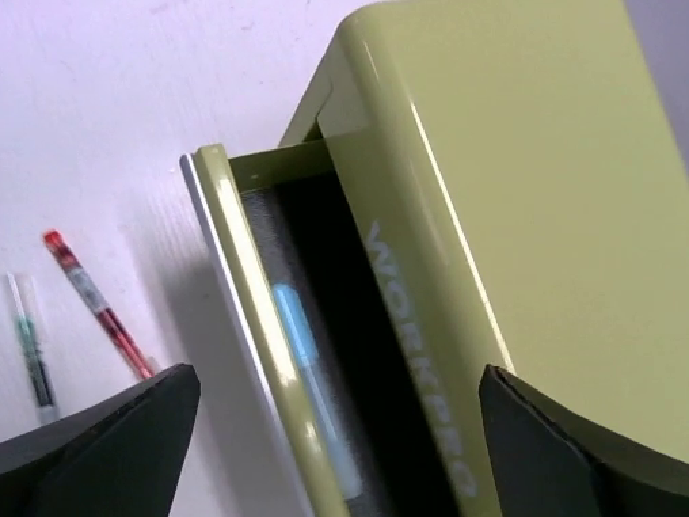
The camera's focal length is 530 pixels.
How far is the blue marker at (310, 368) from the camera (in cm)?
27.4
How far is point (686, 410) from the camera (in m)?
0.224
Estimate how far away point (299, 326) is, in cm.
27.7
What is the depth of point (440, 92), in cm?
20.2
